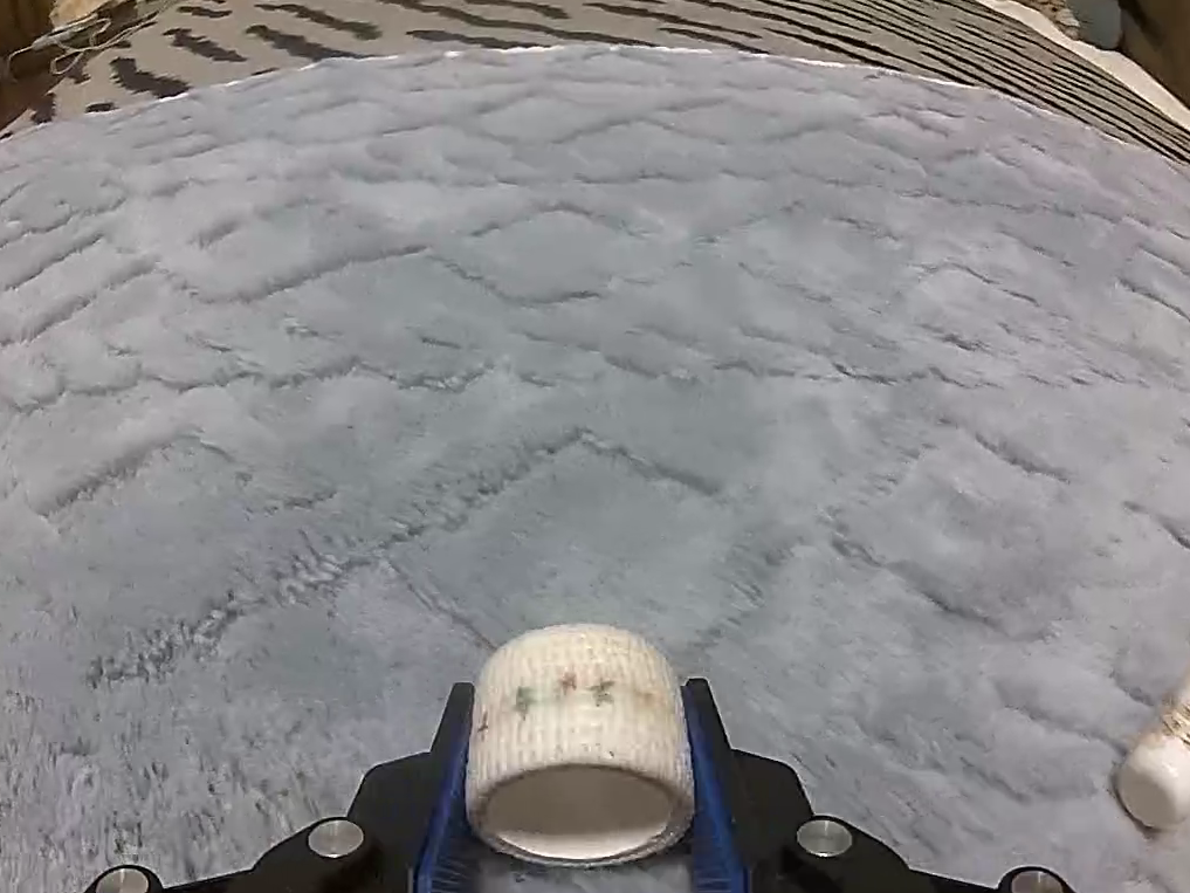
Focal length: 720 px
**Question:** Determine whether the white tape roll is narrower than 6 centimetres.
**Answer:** Yep.

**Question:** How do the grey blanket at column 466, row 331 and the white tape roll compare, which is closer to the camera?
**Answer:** The white tape roll.

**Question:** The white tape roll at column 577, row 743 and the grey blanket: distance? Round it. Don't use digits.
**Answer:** Fourteen centimetres.

